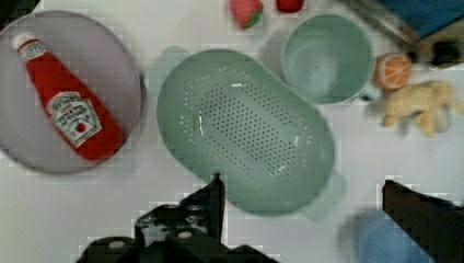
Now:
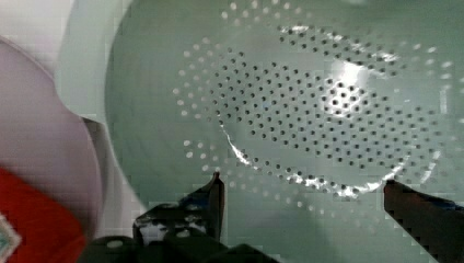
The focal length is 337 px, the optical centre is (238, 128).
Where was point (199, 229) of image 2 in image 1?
on the gripper
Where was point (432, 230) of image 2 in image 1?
on the gripper
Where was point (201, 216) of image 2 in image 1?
on the gripper
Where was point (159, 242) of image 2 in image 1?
on the gripper
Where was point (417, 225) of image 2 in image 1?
on the gripper
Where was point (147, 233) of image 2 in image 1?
on the gripper
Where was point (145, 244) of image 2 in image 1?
on the gripper
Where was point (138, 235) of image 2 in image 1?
on the gripper
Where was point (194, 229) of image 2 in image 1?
on the gripper
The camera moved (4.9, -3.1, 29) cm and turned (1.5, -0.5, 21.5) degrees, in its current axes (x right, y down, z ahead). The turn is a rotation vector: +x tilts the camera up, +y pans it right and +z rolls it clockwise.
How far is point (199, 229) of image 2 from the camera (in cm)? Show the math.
Match in image 1: it moves with the camera, so can't triangulate
Depth by eye ~ 10.5 cm
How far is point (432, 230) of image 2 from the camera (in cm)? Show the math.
Match in image 1: it moves with the camera, so can't triangulate
Depth by eye ~ 13.2 cm
